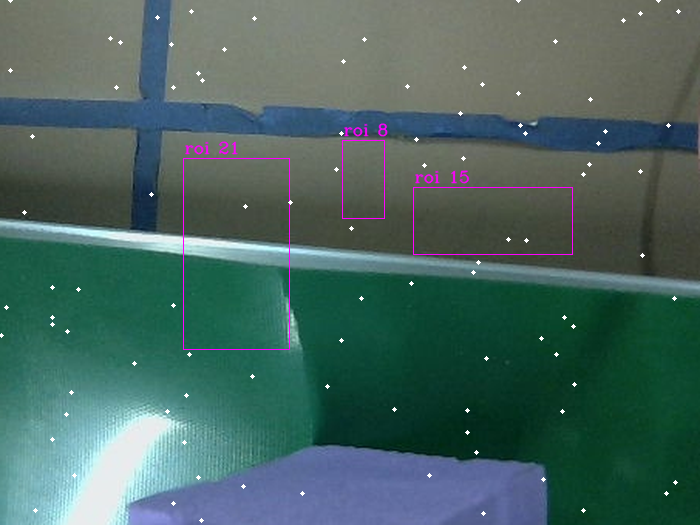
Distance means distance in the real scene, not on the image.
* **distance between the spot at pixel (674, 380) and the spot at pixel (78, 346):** 14.1 centimetres
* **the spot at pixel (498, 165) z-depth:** 22.4 centimetres
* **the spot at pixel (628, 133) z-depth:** 21.6 centimetres
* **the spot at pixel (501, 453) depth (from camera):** 16.5 centimetres
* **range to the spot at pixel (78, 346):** 17.7 centimetres
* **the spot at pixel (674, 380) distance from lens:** 15.7 centimetres
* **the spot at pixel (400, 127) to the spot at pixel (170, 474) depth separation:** 5.3 centimetres
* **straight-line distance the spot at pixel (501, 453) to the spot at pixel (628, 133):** 10.8 centimetres
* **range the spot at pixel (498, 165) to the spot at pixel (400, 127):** 3.3 centimetres
